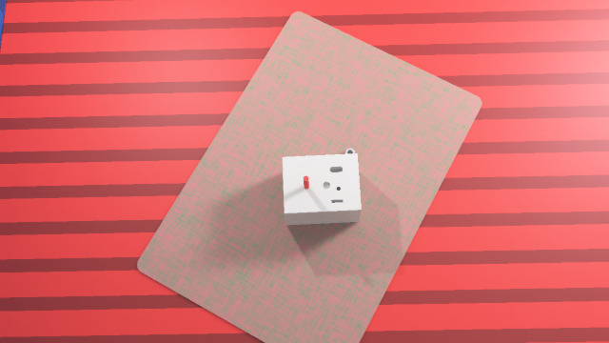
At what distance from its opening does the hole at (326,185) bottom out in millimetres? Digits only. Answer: 4
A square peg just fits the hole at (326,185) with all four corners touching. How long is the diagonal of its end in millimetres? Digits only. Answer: 10
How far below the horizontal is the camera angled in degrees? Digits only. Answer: 72
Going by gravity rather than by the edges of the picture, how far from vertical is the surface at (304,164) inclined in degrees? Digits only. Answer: 90
